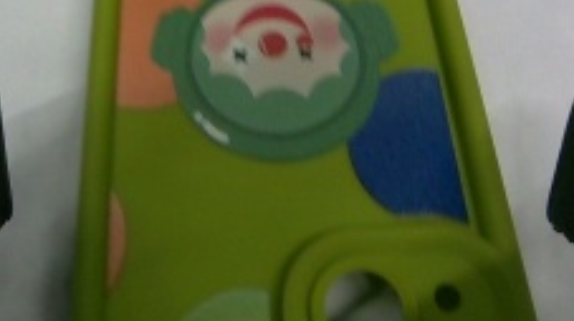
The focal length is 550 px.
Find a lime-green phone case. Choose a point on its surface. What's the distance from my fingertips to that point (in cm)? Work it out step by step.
Where the fingertips would meet: pixel (274, 130), depth ≈ 11.4 cm
Lime-green phone case: pixel (299, 264), depth ≈ 9.3 cm
Ahead = object depth - fingertip depth = 9.3 - 11.4 = -2.1 cm
Right of the fingertips ≈ 0.3 cm
Down from the fingertips ≈ 2.1 cm
Straight-line distance = √(ahead² + right² + down²) = √((-2.1)² + 0.3² + 2.1²) = 3.0 cm
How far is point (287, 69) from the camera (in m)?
0.109
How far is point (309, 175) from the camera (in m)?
0.100
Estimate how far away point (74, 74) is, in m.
0.124
